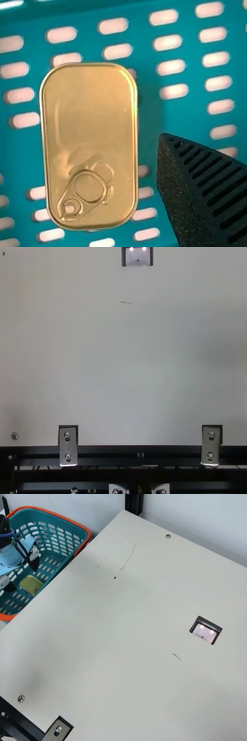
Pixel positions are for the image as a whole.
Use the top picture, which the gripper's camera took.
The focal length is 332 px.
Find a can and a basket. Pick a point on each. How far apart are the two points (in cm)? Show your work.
Can: pixel (89, 134), depth ~ 19.5 cm
Basket: pixel (195, 121), depth ~ 25.6 cm
Difference across the image ~ 8.2 cm
Depth difference = 25.6 - 19.5 = 6.1 cm
Distance = sqrt(difference across the image**2 + depth difference**2) = sqrt(8.2**2 + 6.1**2) = 10.2 cm
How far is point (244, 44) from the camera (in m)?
0.249
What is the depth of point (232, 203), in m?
0.093
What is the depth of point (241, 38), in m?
0.248
